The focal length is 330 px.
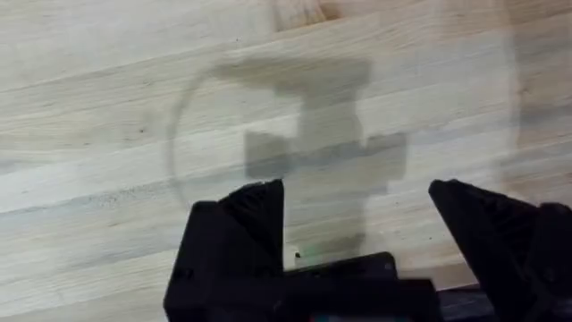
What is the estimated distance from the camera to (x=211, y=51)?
366mm

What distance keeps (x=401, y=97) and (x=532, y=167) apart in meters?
0.19

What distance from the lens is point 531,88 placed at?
14.86 inches

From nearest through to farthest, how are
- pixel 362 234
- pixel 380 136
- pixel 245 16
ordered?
1. pixel 245 16
2. pixel 380 136
3. pixel 362 234

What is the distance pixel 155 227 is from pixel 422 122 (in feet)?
1.15

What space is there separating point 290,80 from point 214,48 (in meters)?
0.09

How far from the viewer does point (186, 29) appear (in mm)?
361

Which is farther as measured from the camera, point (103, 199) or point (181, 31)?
point (103, 199)

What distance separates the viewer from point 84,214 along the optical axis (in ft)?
1.33

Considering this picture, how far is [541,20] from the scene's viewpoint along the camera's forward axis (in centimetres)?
36.2

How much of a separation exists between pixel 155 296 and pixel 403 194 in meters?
0.34

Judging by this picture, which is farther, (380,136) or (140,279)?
(140,279)

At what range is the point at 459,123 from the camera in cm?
38.5

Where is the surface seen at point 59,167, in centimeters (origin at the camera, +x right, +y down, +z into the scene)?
(-27.0, 0.4, 39.2)

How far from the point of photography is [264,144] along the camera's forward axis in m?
0.39

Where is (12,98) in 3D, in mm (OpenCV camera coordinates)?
(-312, -75, 375)

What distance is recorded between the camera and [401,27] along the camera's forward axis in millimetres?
362

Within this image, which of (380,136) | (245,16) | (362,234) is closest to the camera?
(245,16)

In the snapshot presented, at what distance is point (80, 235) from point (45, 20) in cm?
25.4

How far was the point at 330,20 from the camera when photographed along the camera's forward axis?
0.36 m

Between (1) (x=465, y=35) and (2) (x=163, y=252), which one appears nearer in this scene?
(1) (x=465, y=35)

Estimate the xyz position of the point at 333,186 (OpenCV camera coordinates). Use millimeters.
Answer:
(62, 27, 400)

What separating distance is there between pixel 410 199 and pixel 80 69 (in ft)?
1.37
